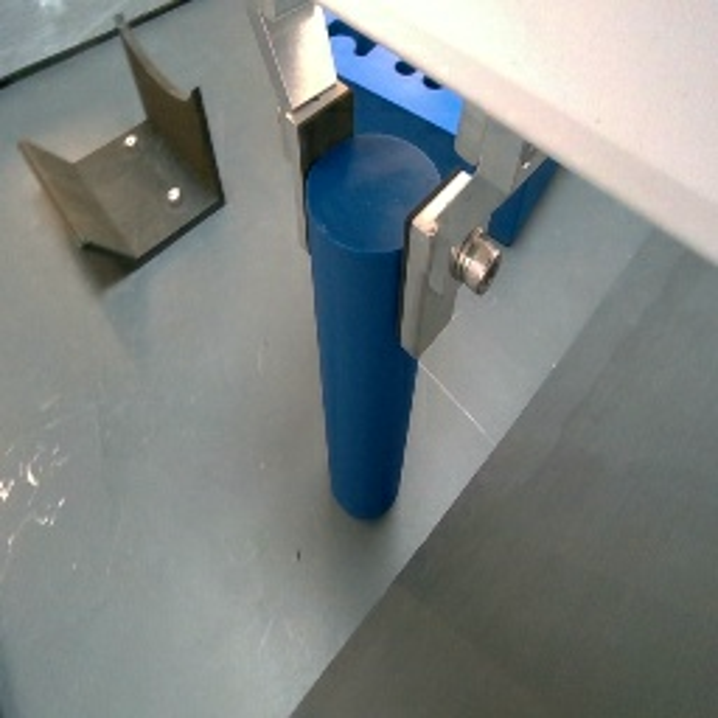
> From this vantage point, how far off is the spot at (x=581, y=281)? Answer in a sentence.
The z-distance from the camera to the spot at (x=581, y=281) is 31.1 centimeters.
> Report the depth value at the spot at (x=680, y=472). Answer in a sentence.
The estimated depth of the spot at (x=680, y=472) from the camera is 15.9 centimeters.
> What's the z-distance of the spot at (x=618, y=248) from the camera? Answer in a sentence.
From the viewpoint of this photo, the spot at (x=618, y=248) is 32.5 centimeters away.
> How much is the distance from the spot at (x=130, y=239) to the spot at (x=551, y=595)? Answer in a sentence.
Between the spot at (x=130, y=239) and the spot at (x=551, y=595), the distance is 32.2 centimeters.
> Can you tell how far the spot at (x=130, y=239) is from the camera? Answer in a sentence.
Relative to the camera, the spot at (x=130, y=239) sits at a depth of 32.8 centimeters.
